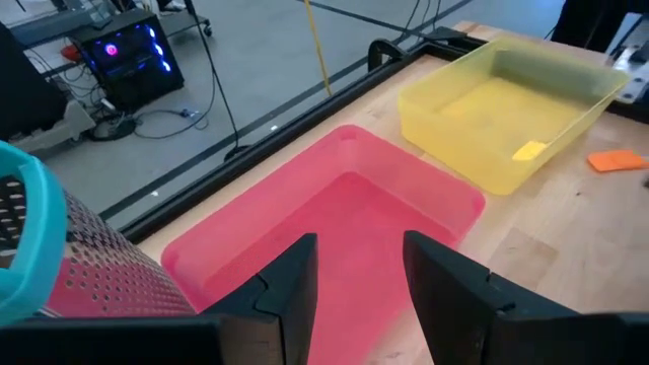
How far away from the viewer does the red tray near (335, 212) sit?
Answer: About 15.5 in.
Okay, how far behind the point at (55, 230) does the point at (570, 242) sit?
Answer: About 7.5 in.
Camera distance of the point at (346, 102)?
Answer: About 21.4 in.
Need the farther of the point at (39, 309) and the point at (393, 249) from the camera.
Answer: The point at (393, 249).
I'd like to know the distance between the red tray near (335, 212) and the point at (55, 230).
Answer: About 10.9 in.
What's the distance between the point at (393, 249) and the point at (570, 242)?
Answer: About 7.3 in.
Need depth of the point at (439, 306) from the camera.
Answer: About 3.1 in.
